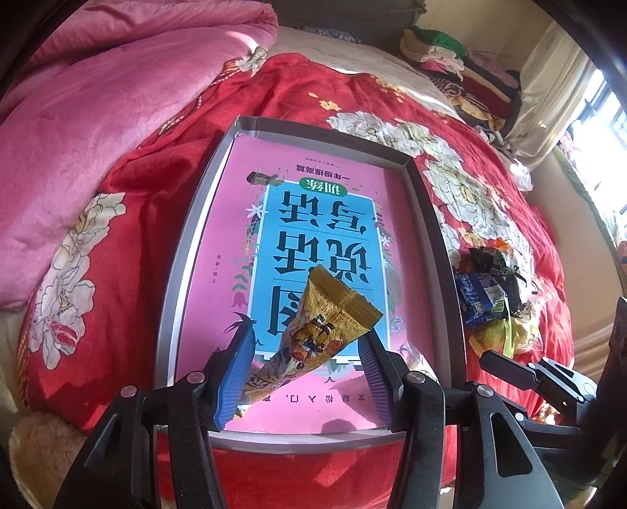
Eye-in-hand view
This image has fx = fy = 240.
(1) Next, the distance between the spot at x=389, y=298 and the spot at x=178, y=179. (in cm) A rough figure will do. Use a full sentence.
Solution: A string stretched from the spot at x=389, y=298 to the spot at x=178, y=179 would measure 22 centimeters.
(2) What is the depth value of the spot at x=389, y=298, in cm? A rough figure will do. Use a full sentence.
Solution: The camera is separated from the spot at x=389, y=298 by 20 centimeters.
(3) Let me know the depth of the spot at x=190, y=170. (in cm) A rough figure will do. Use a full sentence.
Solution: The picture puts the spot at x=190, y=170 at a depth of 19 centimeters.
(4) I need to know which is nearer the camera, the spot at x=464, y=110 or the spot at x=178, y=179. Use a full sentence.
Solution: From the camera's viewpoint, the closer of the spot at x=464, y=110 and the spot at x=178, y=179 is the spot at x=178, y=179.
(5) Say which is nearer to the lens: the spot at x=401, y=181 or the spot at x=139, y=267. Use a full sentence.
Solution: Comparing how far the spot at x=401, y=181 and the spot at x=139, y=267 are from the camera, the nearer is the spot at x=139, y=267.
